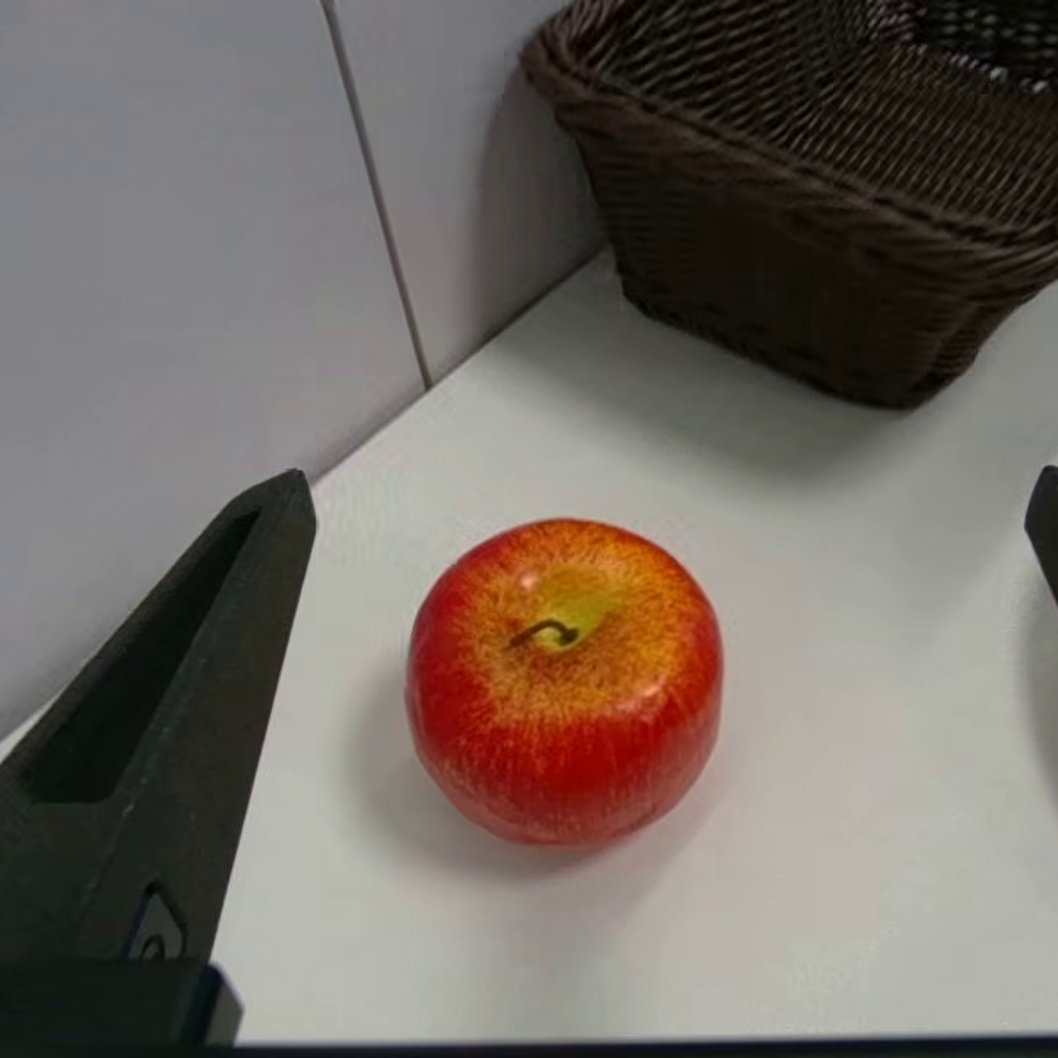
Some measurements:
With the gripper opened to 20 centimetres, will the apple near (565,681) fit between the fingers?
Yep.

